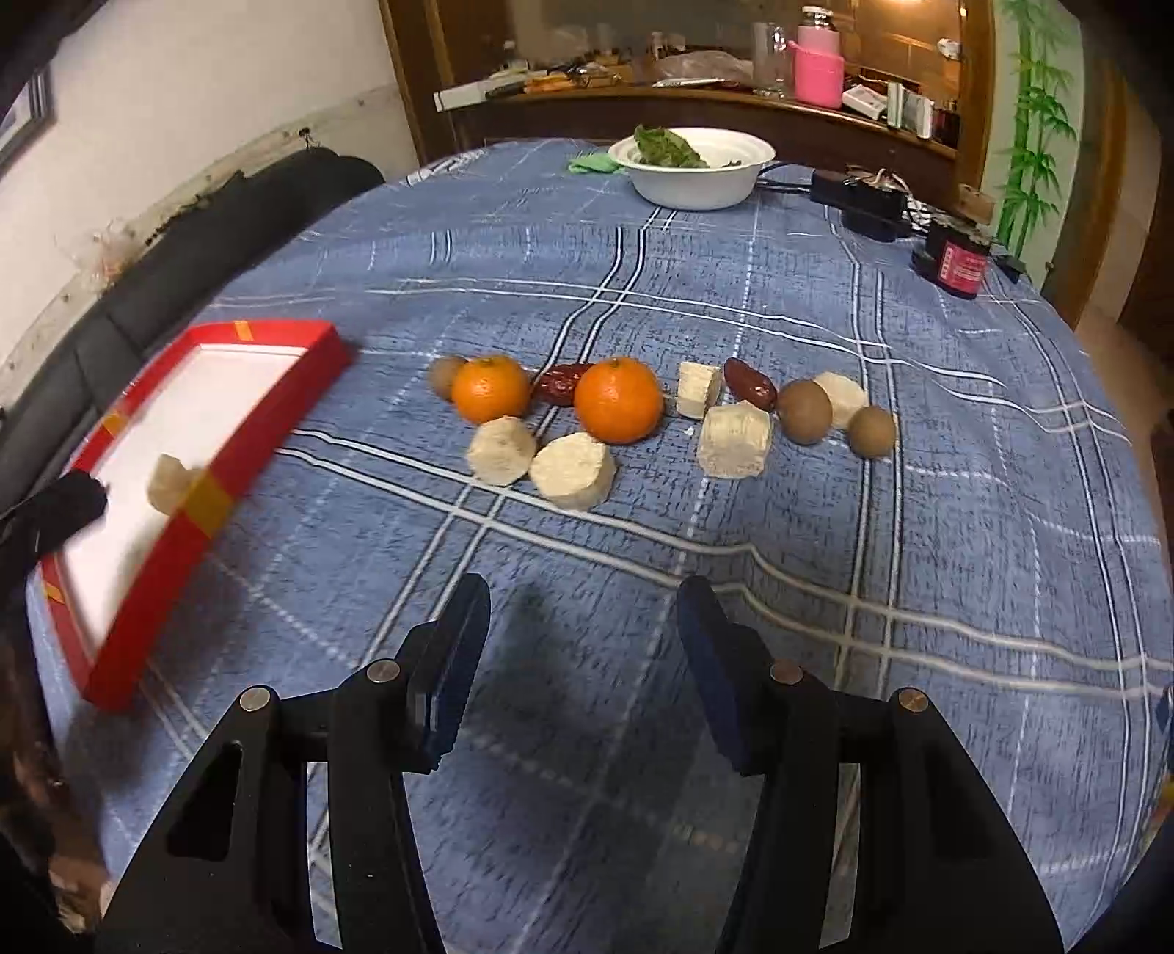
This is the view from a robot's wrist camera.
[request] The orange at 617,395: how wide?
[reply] 1.3 inches
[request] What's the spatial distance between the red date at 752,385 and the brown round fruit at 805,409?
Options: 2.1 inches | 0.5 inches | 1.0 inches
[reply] 1.0 inches
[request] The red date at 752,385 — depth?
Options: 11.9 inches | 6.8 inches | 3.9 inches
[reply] 6.8 inches
